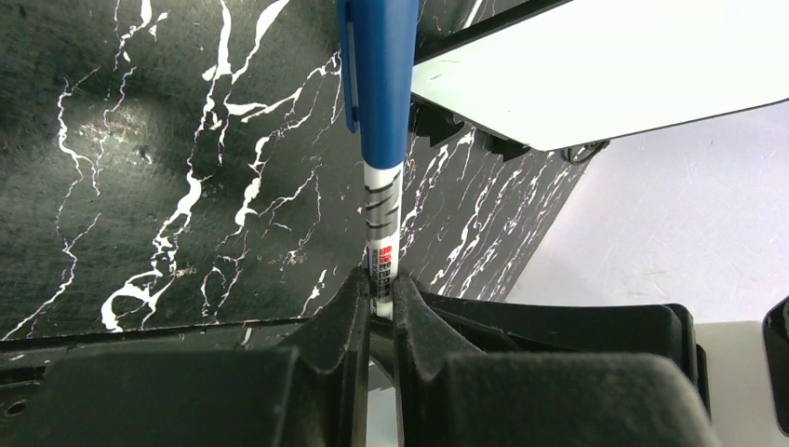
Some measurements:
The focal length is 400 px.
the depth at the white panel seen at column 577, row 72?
Roughly 0.231 metres.

